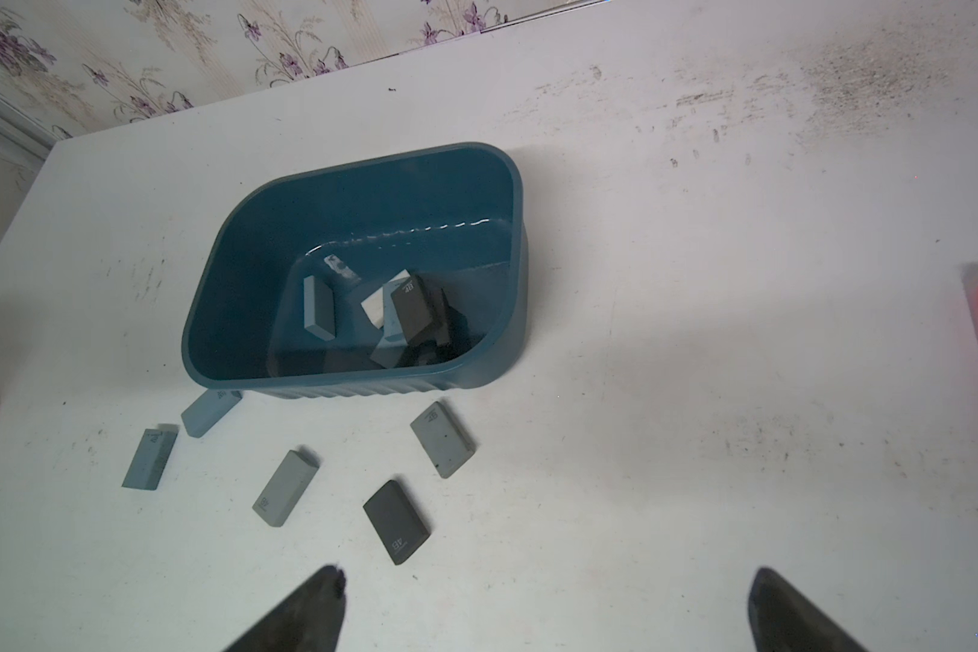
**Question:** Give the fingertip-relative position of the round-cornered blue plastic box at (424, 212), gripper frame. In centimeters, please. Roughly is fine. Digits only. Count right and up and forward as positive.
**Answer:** -10, 4, 29

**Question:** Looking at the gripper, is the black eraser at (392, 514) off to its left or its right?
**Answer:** left

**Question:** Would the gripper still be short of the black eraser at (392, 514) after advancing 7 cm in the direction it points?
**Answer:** yes

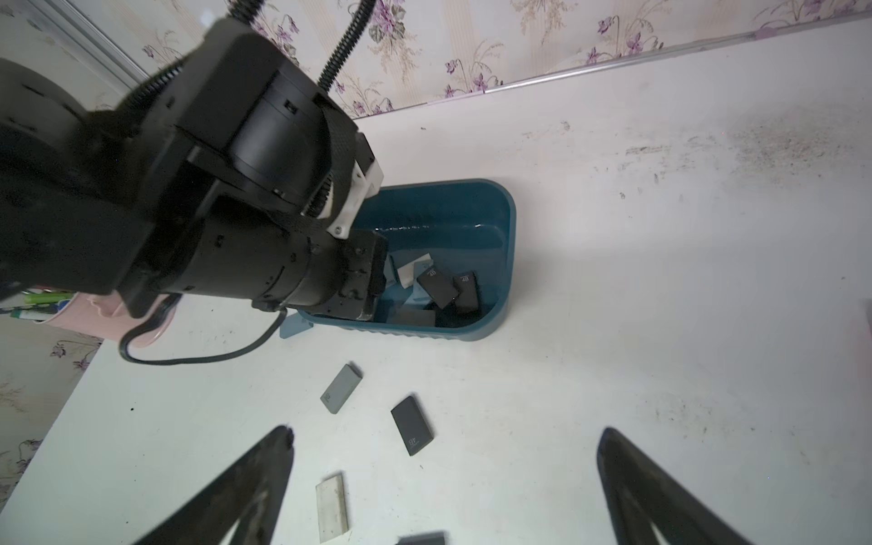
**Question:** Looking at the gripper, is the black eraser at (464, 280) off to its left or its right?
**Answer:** right

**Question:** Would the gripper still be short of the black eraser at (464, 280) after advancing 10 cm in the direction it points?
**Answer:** yes

